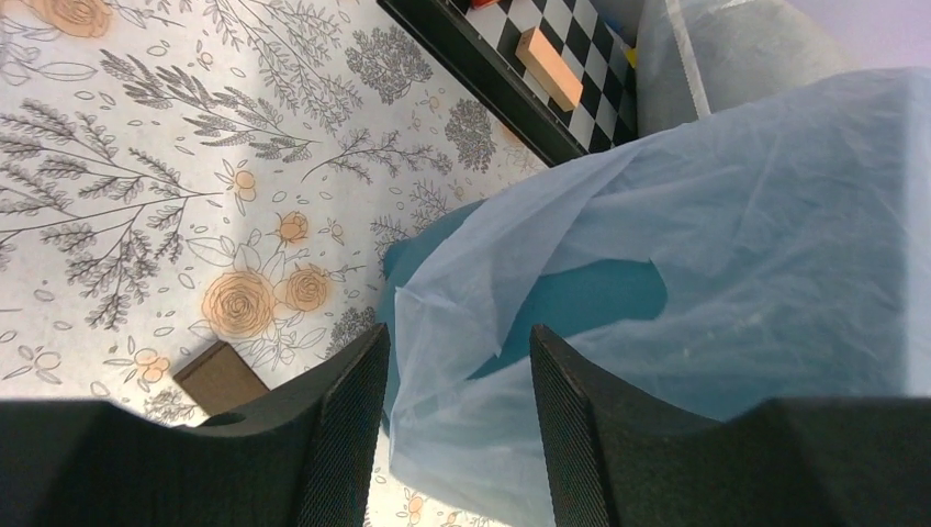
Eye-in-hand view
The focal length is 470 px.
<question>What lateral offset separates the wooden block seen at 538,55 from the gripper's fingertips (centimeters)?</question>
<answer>Right: 5.9 centimeters.</answer>
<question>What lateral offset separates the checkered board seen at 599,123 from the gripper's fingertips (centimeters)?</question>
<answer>Right: 13.5 centimeters.</answer>
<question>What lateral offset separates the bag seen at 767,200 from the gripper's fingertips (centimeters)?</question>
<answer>Right: 9.2 centimeters.</answer>
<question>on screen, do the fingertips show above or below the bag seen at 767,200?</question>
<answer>Below.</answer>
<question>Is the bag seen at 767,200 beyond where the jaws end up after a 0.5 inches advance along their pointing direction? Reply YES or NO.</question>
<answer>YES.</answer>
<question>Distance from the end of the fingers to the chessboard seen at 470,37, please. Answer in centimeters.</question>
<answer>27.4 centimeters.</answer>
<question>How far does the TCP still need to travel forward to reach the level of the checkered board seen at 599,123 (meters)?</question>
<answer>0.334 meters.</answer>
